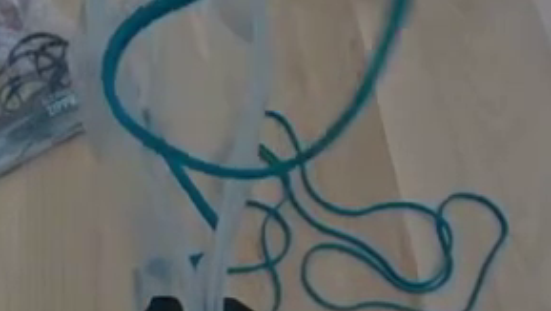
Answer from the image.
[request] Is point <315, 247> out past 200 mm from the camera?
[a] No
[b] Yes
[reply] b
[request] Give an estimate of the distance between point <271, 220> and point <315, 247>.
[a] 28 mm
[b] 105 mm
[c] 54 mm
[reply] a
[request] Checking: how far is point <429, 79> from point <124, 279>?
[a] 135 mm
[b] 77 mm
[c] 45 mm
[d] 234 mm
[reply] d
[request] need distance point <412, 94> to point <515, 65>
[a] 18 mm
[b] 79 mm
[c] 38 mm
[reply] b
[request] Which lies at a shorter distance from the camera: point <429, 79> or point <124, 279>?
[a] point <124, 279>
[b] point <429, 79>
[reply] a
[request] Estimate how far from the lens point <271, 220> is.
[a] 530 mm
[b] 348 mm
[reply] b
